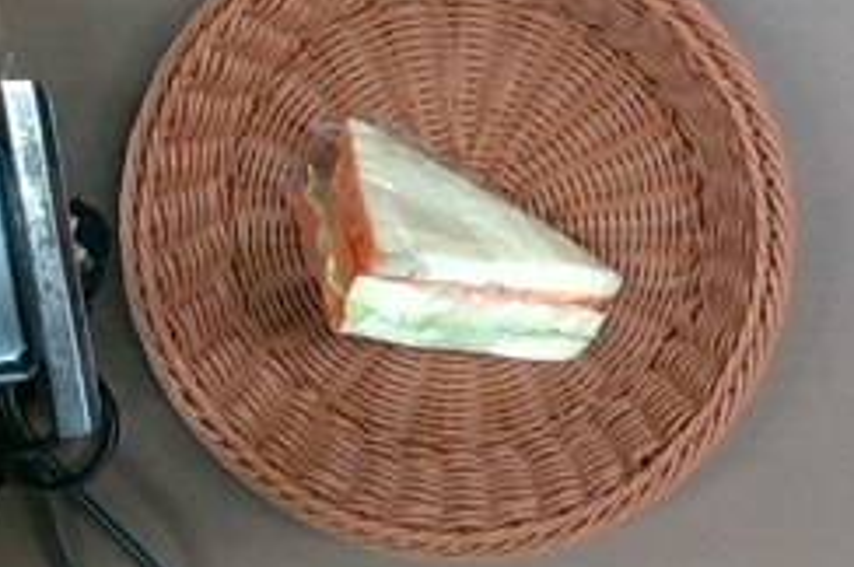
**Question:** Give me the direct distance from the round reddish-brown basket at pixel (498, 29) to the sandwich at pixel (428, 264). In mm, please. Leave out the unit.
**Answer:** 137

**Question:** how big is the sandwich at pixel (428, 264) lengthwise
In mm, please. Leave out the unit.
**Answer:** 142

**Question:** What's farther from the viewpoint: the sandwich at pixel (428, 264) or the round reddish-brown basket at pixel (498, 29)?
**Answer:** round reddish-brown basket

